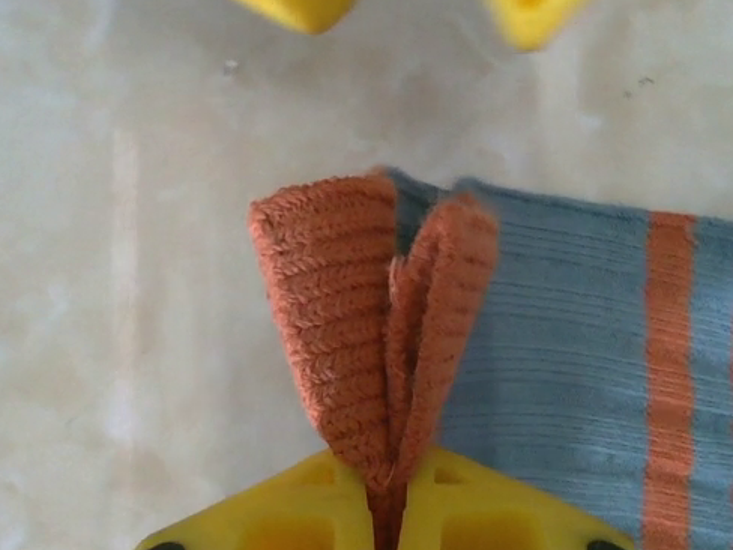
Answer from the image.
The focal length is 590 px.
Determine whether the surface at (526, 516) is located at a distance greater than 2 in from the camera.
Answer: Yes
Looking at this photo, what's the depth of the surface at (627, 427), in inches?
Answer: 5.2 in
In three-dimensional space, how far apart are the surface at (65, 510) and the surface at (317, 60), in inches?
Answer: 4.9 in
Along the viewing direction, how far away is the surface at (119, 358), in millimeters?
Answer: 141 mm
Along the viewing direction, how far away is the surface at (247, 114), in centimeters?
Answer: 14.7 cm
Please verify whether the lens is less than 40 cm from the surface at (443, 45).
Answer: Yes
